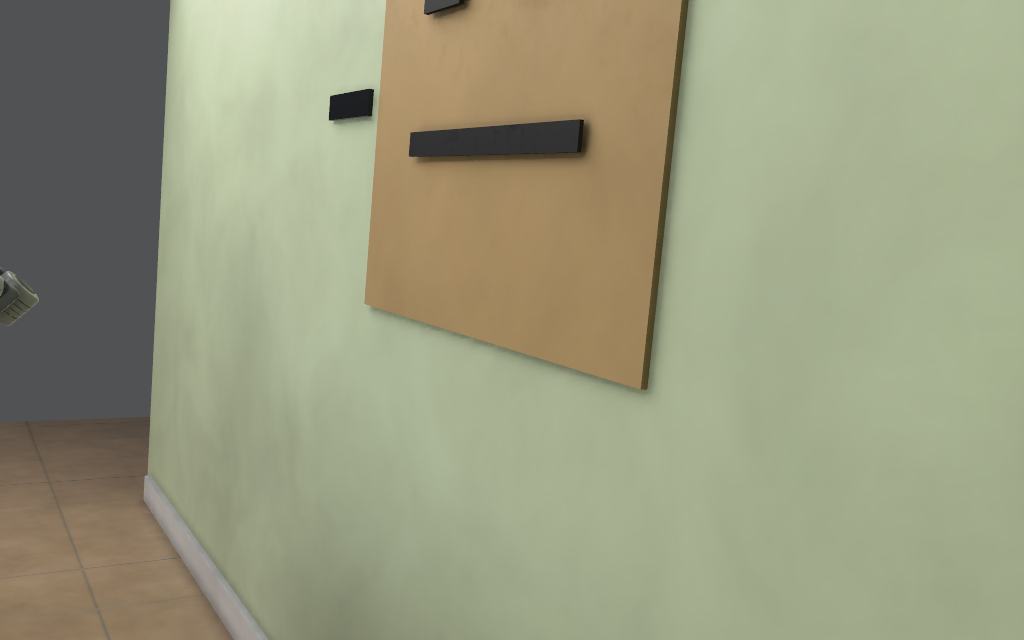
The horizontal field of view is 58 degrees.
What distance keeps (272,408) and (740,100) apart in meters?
1.553

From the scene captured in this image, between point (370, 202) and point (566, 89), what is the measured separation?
0.645m

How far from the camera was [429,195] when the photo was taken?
4.934ft

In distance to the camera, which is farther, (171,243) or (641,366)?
(171,243)

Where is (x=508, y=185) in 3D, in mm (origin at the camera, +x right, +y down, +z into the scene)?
(-5, -190, 1299)

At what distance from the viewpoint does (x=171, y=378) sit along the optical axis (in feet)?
10.189

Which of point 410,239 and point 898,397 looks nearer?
point 898,397

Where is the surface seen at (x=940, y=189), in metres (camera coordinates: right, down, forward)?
(0.352, -0.107, 0.754)

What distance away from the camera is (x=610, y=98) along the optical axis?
110.7 cm

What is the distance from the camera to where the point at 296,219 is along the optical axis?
207.7 centimetres

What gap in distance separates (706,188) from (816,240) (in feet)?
0.523

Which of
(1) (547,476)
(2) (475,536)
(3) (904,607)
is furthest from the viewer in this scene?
(2) (475,536)

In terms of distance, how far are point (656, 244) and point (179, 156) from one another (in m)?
2.441

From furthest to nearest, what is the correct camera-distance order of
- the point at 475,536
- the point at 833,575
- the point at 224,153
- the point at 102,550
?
1. the point at 102,550
2. the point at 224,153
3. the point at 475,536
4. the point at 833,575

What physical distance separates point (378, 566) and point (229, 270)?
1.171 meters

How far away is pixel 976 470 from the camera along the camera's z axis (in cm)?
72.4

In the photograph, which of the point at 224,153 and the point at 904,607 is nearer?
the point at 904,607

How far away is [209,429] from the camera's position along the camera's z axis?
267.9 centimetres

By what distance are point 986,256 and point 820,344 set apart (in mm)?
173

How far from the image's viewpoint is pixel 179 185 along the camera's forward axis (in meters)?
3.058

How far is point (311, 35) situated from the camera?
201.6 cm

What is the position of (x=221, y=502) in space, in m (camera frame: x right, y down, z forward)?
(-0.808, 0.508, 2.556)

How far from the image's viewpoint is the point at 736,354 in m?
0.941
